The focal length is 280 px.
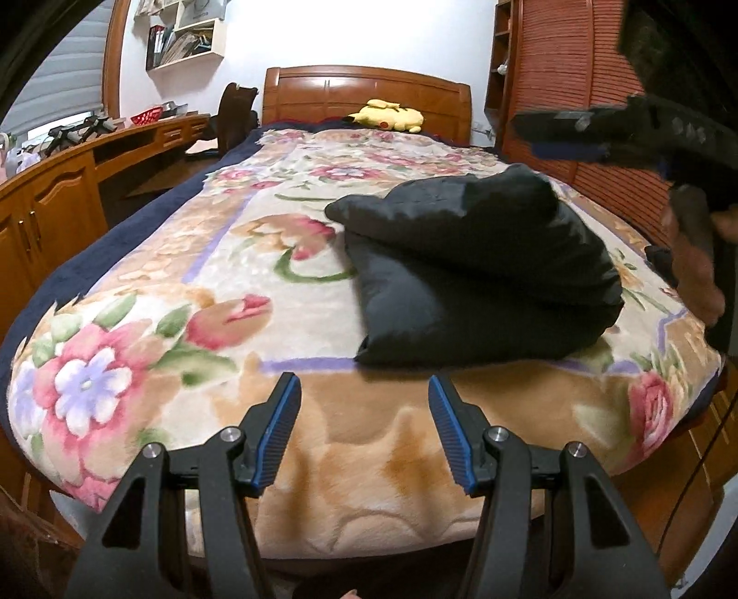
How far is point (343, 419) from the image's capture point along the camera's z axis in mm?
157

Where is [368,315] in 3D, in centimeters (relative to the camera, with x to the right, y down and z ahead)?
(0.1, 0.6, 18.0)

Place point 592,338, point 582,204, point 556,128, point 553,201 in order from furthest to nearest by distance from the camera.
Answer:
point 582,204 → point 592,338 → point 553,201 → point 556,128

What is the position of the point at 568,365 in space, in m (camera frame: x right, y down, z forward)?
(0.180, 0.053, 0.204)

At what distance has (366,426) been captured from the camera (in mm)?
156

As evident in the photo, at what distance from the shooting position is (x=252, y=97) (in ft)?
3.757

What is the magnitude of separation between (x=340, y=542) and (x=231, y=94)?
54.91 inches

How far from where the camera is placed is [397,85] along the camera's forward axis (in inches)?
58.95

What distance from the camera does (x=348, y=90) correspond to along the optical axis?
1.483 metres

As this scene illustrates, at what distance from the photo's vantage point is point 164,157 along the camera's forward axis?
1114mm

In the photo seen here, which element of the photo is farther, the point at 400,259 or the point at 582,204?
the point at 582,204

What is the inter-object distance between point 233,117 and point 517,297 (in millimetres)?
1412

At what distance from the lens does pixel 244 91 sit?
3.223 feet

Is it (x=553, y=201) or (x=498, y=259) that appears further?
(x=498, y=259)

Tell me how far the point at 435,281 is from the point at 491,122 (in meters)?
2.320

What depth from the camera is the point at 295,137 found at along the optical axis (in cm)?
131.3

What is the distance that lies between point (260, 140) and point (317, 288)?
1380 mm

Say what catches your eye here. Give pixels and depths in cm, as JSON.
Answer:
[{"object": "black garment", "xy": [479, 271], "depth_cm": 18.3}]
